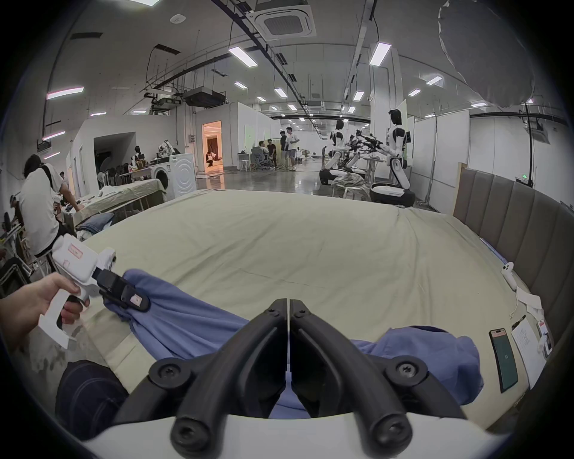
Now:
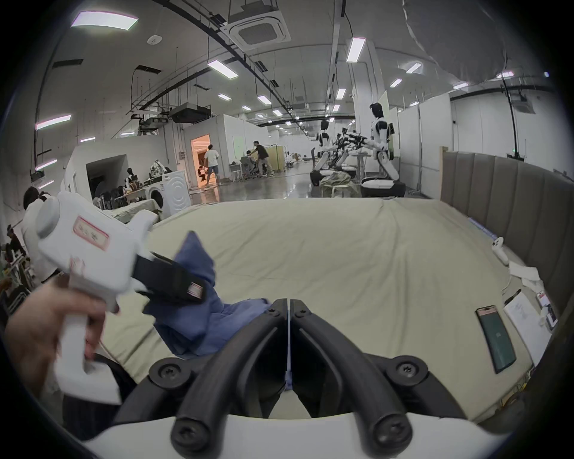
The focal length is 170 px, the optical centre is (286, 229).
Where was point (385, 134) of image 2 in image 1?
[401, 142]
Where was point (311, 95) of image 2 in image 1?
[328, 93]
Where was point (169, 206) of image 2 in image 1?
[174, 188]
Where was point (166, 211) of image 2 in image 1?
[171, 193]
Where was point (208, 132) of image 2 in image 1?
[220, 118]
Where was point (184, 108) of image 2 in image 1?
[199, 92]
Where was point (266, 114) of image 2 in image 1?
[280, 107]
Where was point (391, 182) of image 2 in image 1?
[401, 190]
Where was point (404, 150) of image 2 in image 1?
[416, 160]
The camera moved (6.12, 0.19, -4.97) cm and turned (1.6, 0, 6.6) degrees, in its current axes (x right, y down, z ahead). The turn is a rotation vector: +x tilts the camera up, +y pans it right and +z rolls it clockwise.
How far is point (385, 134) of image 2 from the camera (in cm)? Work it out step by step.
Match in image 1: (401, 142)
Lens distortion: too large to triangulate
Depth by eye ≈ 191.0 cm
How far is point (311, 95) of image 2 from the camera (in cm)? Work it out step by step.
Match in image 1: (328, 93)
Lens distortion: too large to triangulate
Depth by eye ≈ 680.2 cm
